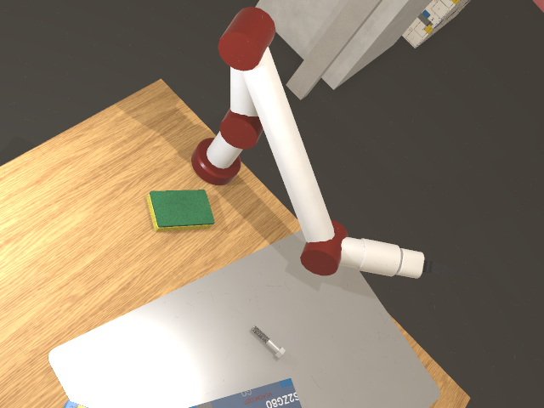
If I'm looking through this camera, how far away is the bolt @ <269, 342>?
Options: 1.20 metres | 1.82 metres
1.20 metres
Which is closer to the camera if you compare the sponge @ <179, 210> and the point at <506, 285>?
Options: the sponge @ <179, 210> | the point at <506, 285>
the sponge @ <179, 210>
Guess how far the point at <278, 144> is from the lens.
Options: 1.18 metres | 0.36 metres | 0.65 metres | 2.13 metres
1.18 metres
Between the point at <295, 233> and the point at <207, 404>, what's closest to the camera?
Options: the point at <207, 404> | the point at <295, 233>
the point at <207, 404>
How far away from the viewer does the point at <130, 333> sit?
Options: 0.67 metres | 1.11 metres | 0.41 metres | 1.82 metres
1.11 metres
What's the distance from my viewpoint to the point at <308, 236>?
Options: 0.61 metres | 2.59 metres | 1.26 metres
1.26 metres
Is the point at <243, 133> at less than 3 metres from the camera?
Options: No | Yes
Yes
